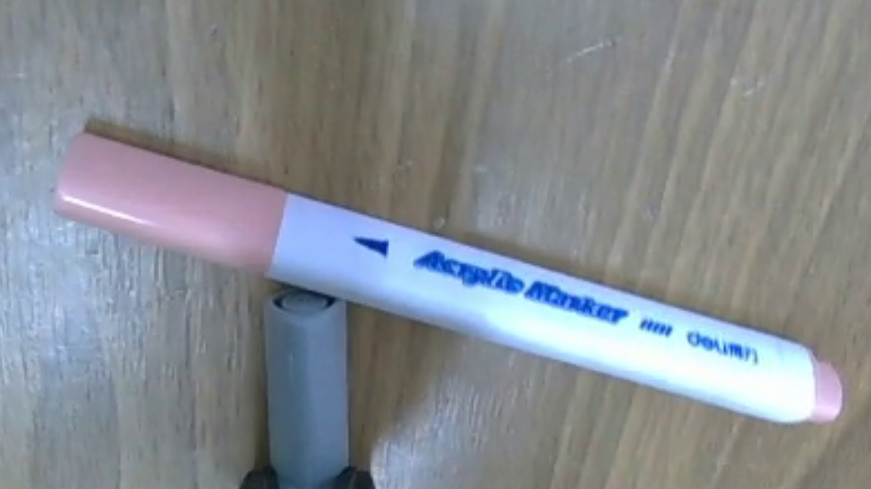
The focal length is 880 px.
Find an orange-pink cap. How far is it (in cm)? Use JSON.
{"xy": [128, 190], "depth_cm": 12.1}
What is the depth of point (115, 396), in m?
0.142
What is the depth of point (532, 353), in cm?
14.2
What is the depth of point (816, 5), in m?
0.118
